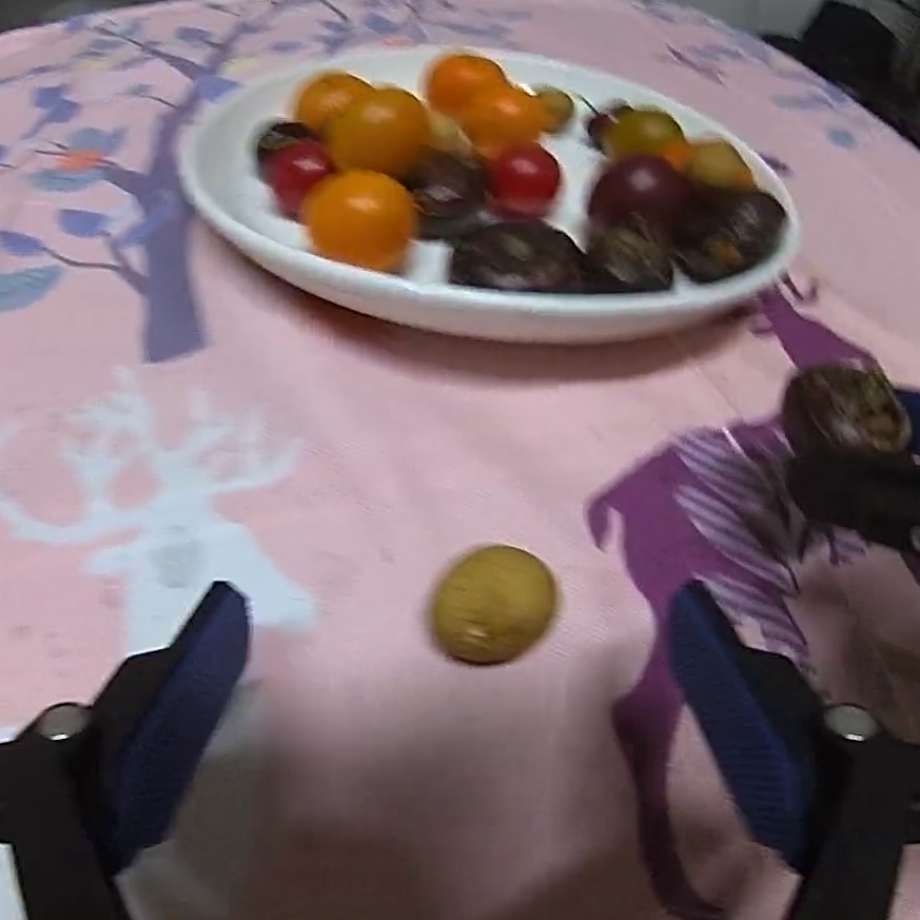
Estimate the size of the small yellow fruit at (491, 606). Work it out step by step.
Actual span ≈ 2.8 cm
Endpoints: (444, 654), (539, 560)
Span in pixels = sqrt((539 - 444)^2 + (654 - 560)^2) = 134 px
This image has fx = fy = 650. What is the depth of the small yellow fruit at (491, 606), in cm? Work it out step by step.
Depth = focal length * actual span / span in pixels = 650 * 2.8 / 134 = 13.6 cm
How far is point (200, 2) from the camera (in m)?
0.463
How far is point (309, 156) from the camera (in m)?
0.225
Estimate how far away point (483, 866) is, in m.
0.109
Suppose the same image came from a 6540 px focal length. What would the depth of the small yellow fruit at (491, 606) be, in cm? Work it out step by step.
Depth = focal length * actual span / span in pixels = 6540 * 2.8 / 134 = 136.7 cm
